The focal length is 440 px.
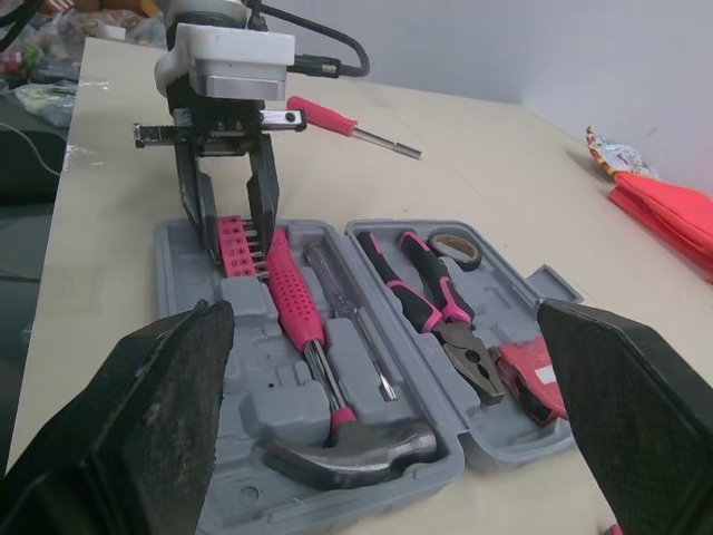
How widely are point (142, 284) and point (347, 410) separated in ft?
0.465

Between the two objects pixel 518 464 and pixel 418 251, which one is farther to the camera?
pixel 418 251

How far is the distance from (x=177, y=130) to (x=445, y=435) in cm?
21.5

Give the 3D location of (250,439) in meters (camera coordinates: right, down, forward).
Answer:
(-0.046, 0.073, 0.187)

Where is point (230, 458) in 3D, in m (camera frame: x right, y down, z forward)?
(-0.053, 0.078, 0.180)

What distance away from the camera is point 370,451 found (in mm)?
188

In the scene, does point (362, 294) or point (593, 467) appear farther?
point (362, 294)

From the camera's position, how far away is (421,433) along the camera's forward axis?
200 mm

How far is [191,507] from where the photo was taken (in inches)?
2.71

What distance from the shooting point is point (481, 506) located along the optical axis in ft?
0.639

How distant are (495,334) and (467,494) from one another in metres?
0.109

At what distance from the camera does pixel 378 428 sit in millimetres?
205

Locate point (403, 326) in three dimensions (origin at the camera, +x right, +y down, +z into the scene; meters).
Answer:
(0.027, 0.033, 0.258)

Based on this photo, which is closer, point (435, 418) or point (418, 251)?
point (435, 418)

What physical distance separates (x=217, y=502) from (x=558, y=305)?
146 mm

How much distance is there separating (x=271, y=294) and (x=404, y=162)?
0.304 m

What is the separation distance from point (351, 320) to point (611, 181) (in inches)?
23.00

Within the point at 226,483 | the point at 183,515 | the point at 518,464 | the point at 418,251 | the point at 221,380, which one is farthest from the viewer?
the point at 418,251

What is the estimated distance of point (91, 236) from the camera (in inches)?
10.72

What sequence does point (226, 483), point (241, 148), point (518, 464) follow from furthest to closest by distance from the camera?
point (241, 148) > point (518, 464) > point (226, 483)

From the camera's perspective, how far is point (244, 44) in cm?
18.3

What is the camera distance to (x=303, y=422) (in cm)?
19.2

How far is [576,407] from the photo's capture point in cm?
8.2
